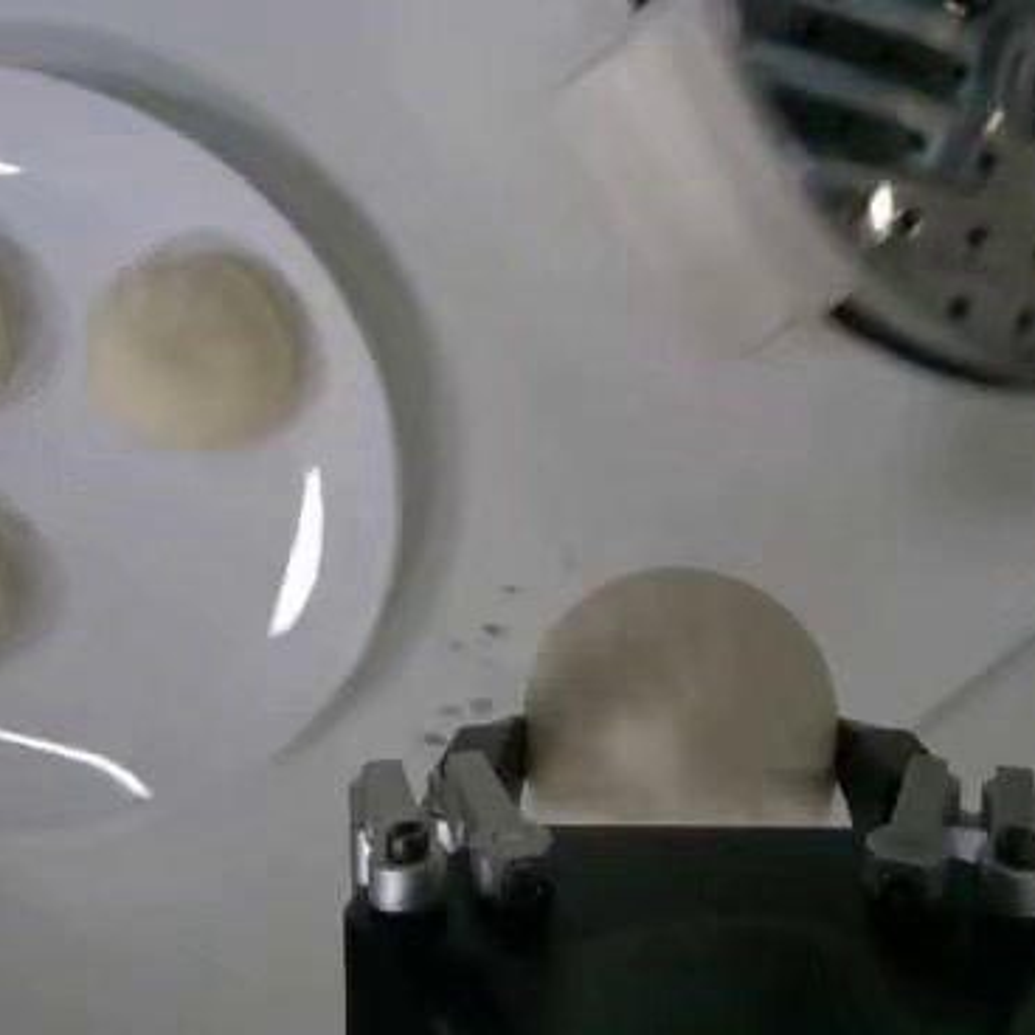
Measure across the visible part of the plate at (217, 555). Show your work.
True size ≈ 31.9 cm
Edges: (63, 82), (63, 822)
Size in the image = 822 − 82 = 740 px
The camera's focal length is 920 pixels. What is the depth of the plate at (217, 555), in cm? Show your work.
Distance from the camera = focal length × true size ÷ size in the image = 920 × 31.9 ÷ 740 = 39.7 cm
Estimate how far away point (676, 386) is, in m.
0.43
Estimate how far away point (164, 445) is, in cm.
38.5
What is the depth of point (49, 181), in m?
0.36
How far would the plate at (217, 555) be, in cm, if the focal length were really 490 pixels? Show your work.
Distance from the camera = focal length × true size ÷ size in the image = 490 × 31.9 ÷ 740 = 21.1 cm
